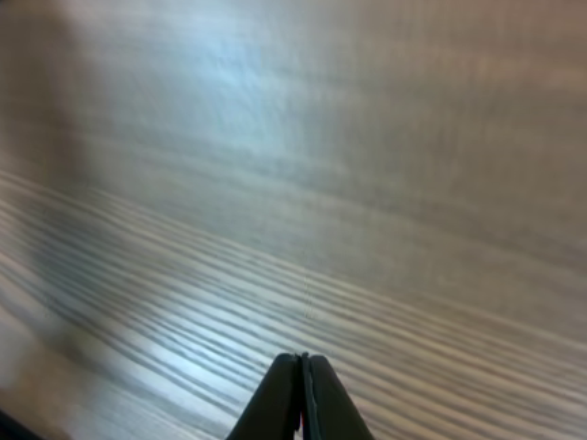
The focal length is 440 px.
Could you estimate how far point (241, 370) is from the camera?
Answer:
about 29.8 cm
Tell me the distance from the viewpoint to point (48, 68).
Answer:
about 35.7 cm
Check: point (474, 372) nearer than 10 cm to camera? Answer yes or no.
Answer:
no
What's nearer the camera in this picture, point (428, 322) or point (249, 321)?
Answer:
point (428, 322)
